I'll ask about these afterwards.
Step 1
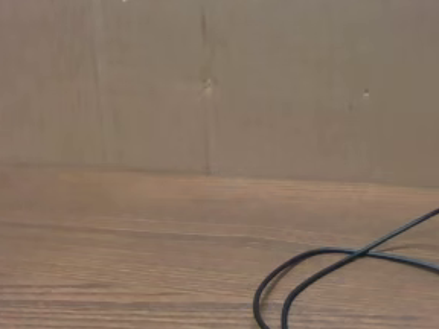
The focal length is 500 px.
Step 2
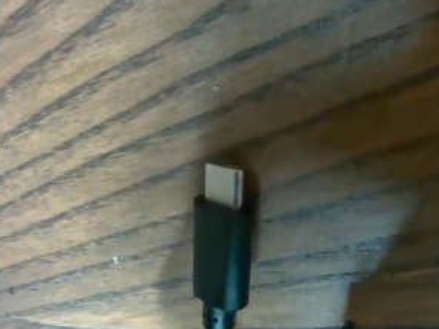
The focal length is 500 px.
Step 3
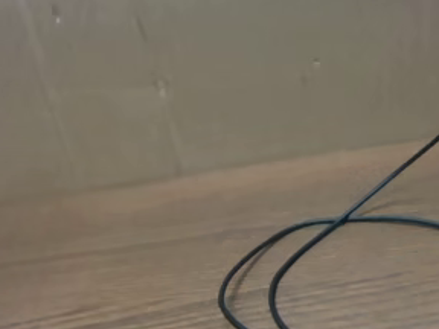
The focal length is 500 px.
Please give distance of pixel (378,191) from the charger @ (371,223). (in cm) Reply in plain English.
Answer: Estimated: 6.1 cm.
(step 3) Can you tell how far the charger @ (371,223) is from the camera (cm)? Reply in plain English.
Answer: Around 45.4 cm.
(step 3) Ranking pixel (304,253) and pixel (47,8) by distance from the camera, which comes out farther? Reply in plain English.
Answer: Pixel (47,8) lies farther out.
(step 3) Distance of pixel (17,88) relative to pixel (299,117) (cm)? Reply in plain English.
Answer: Just about 36.2 cm.
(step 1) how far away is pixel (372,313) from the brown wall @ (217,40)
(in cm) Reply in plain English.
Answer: Just about 36.8 cm.
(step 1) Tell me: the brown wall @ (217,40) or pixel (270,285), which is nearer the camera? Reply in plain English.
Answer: Pixel (270,285).
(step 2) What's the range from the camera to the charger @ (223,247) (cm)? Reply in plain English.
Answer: Looks like 9.1 cm.
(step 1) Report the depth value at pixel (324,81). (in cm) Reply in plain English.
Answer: Depth: 59.1 cm.
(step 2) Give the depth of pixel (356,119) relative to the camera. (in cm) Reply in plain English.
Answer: 8.0 cm.
